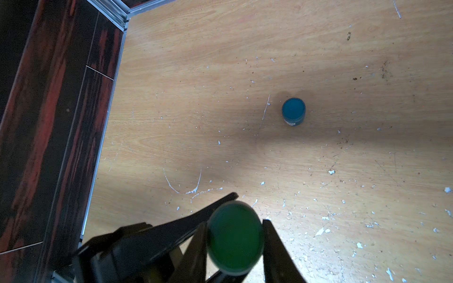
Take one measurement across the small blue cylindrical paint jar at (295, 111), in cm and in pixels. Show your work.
Physical size ≈ 3.2 cm
Opposite edges: (282, 111), (305, 111)
Apparent size = 305 - 282 = 23 px
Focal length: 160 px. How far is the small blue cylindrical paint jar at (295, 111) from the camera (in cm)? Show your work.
Distance = focal length · physical size / apparent size = 160 · 3.2 / 23 = 22.3 cm
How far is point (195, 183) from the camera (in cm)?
31.6
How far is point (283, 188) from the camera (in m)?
0.255
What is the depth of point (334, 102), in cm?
24.8
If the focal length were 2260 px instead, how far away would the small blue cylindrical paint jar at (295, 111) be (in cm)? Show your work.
Distance = focal length · physical size / apparent size = 2260 · 3.2 / 23 = 314.4 cm
